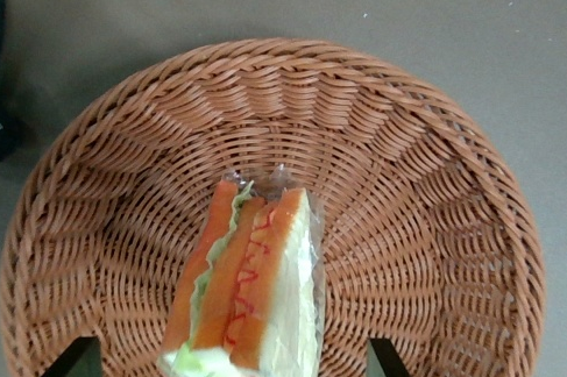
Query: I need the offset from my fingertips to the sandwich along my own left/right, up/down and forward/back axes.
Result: Go 2mm right, 3mm up and 2mm forward.
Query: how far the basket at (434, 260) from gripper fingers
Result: The fingertips are 165mm from the basket.
